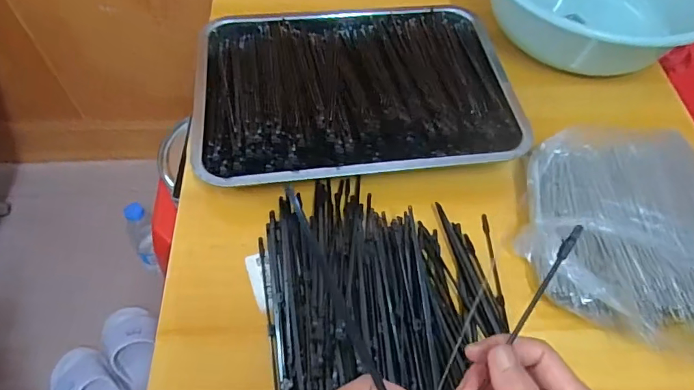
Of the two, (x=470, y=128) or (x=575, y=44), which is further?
(x=575, y=44)

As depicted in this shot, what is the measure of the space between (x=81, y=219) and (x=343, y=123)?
0.96 meters

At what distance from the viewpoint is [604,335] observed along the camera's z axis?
42.4cm

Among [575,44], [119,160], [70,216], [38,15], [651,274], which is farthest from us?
[119,160]

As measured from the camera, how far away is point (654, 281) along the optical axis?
1.349ft

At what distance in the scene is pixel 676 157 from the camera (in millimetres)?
464

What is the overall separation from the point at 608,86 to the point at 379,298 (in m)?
0.45

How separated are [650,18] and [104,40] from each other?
883 mm

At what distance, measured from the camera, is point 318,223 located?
45.7 centimetres

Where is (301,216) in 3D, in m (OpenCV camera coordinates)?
(-0.045, 0.022, 0.460)

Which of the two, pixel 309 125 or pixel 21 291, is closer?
pixel 309 125

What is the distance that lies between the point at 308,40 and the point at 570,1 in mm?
387

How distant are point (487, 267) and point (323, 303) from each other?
0.16 m

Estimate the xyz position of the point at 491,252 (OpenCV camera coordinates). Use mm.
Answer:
(141, 56, 455)

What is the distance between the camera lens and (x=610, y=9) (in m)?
0.64

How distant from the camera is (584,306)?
401mm

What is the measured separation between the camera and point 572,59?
0.64 metres

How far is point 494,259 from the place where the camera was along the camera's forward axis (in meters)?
0.45

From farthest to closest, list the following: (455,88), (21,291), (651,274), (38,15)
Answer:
(21,291), (38,15), (455,88), (651,274)

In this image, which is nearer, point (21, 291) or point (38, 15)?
point (38, 15)

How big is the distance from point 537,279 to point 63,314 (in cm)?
105.1

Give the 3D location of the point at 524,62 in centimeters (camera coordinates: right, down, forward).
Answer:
(25.2, -18.8, 66.3)

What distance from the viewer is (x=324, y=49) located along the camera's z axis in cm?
54.3
